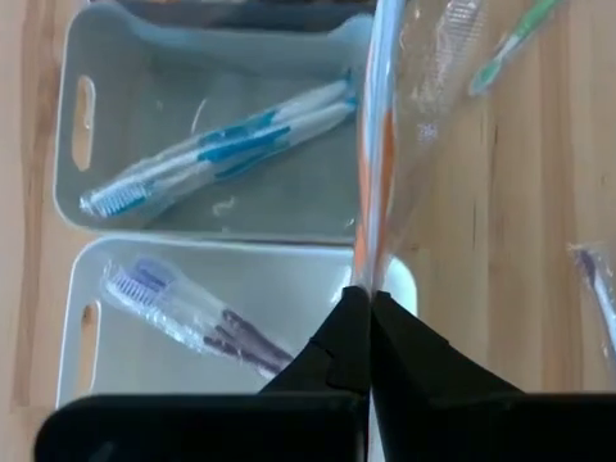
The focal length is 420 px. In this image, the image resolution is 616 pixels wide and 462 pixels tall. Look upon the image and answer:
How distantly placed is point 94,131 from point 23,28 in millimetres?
137

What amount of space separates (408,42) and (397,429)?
1.069ft

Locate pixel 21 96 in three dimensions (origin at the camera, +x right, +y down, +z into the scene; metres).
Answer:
(-0.218, -0.102, 0.326)

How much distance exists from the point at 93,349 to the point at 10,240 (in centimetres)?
12.0

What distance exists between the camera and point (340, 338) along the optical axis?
0.076 m

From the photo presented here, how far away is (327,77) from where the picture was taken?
0.318 metres

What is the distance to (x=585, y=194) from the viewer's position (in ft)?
1.059

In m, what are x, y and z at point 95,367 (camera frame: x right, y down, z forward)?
(-0.131, 0.084, 0.260)

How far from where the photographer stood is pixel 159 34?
0.910ft

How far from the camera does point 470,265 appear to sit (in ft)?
1.041

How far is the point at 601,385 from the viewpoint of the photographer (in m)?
0.310

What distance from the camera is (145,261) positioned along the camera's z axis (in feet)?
0.833

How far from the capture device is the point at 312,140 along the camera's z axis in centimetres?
32.0

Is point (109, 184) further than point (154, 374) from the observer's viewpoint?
No

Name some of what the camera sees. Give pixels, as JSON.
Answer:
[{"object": "orange toothbrush", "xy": [375, 154]}]

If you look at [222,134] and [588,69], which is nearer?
[222,134]

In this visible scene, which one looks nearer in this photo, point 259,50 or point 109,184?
point 109,184

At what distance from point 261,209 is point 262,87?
3.74 inches
